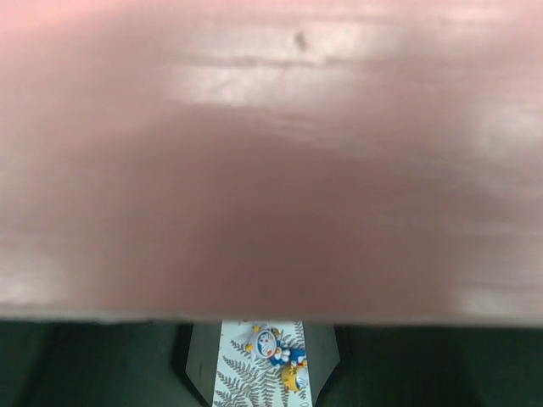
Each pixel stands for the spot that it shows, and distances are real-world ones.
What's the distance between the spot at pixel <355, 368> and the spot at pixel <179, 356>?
approx. 36 mm
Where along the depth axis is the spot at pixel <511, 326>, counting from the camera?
approx. 33 mm
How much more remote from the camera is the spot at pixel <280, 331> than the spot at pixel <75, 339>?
approx. 335 mm
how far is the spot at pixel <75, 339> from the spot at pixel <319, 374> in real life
approx. 71 mm
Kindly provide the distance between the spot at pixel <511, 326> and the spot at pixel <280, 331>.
approx. 365 mm
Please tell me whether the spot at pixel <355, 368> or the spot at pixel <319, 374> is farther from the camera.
the spot at pixel <319, 374>
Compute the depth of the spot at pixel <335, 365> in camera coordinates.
approx. 70 mm
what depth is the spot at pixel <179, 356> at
approx. 70 mm
